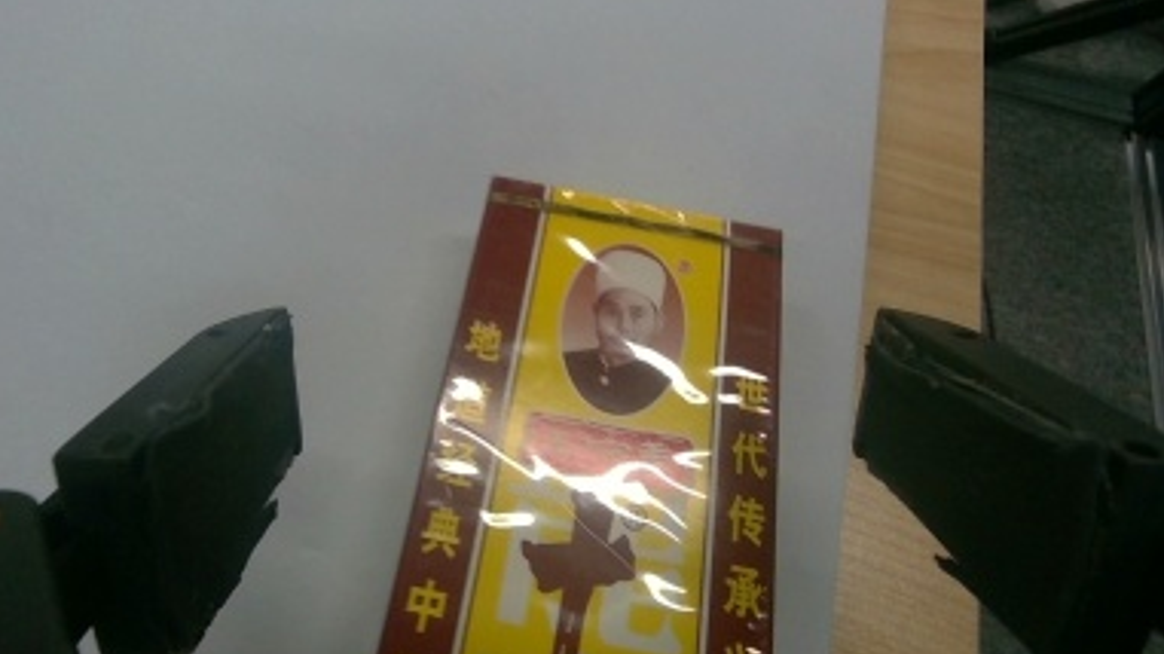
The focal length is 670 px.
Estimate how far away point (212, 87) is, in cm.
16.7
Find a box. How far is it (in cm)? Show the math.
Position in the image: (588, 548)
Endpoints: (433, 423), (775, 429)
Apparent size = √((775 - 433)² + (429 - 423)²) = 342 px
True size ≈ 5.8 cm
Distance from the camera = focal length · true size / apparent size = 670 · 5.8 / 342 = 11.4 cm
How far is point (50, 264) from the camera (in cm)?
14.6
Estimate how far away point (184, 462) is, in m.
0.068
